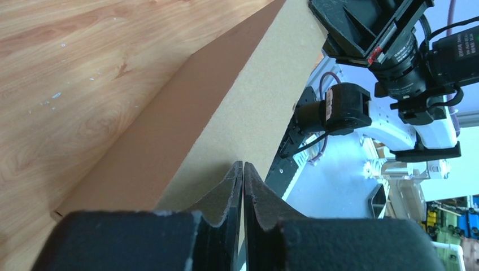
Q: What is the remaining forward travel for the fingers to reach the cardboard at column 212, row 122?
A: 2.2 cm
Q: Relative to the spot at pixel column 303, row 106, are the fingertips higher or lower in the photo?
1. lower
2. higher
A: 1
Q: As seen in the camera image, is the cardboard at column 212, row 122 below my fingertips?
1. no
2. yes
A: 1
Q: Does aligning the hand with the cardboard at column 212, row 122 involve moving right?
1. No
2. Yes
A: 1
